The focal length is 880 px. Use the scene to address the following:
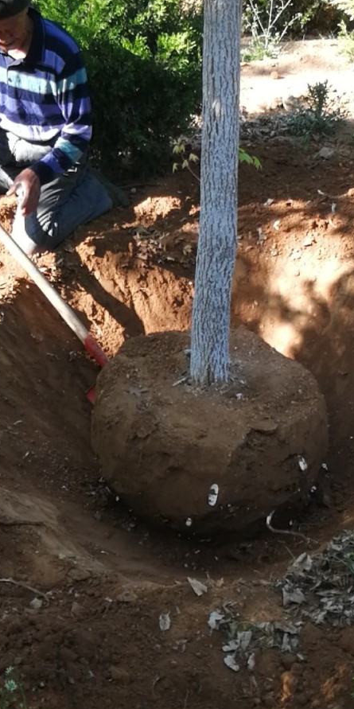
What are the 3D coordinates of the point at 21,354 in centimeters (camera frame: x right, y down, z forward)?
(-84, 0, 479)

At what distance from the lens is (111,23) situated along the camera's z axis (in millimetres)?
5282

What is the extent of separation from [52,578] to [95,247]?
2.49m

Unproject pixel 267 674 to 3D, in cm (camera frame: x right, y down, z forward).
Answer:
(30, 105, 299)

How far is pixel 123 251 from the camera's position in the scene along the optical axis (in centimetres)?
538

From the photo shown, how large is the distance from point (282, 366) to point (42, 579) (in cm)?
160

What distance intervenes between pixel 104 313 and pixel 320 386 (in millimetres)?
1366

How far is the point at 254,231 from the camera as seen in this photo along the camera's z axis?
5.43 metres

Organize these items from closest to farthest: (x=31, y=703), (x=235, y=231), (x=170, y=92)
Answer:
(x=31, y=703), (x=235, y=231), (x=170, y=92)

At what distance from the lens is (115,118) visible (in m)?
5.53

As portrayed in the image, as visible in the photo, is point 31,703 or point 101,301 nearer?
point 31,703

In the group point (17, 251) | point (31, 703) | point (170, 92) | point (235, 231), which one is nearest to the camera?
point (31, 703)

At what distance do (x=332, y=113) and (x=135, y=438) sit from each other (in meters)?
3.54

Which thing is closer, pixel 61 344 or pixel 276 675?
pixel 276 675

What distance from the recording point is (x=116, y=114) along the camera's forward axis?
552 centimetres

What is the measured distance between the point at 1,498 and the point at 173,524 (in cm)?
82

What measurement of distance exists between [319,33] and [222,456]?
6275 millimetres

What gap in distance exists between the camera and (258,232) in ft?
17.8

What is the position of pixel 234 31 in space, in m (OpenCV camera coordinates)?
(0.22, -1.21, 3.24)

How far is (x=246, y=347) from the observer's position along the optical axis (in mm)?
4431

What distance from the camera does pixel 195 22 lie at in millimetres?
5464

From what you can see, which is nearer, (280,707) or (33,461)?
(280,707)

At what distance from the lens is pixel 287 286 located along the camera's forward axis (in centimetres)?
527
